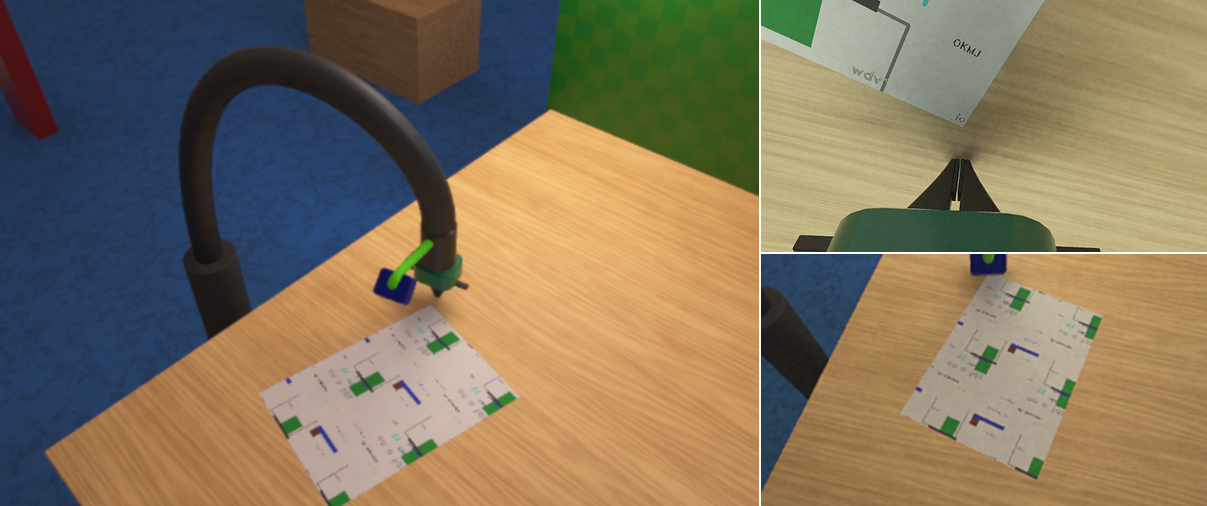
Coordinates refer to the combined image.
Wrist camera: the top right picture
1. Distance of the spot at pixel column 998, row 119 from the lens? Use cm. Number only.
13.3
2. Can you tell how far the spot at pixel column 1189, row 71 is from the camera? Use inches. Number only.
4.7
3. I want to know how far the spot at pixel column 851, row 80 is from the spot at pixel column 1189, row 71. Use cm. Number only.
12.3
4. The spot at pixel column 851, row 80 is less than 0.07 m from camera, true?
nope
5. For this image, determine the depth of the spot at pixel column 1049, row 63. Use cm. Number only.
11.7
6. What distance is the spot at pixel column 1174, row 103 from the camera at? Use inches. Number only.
5.0
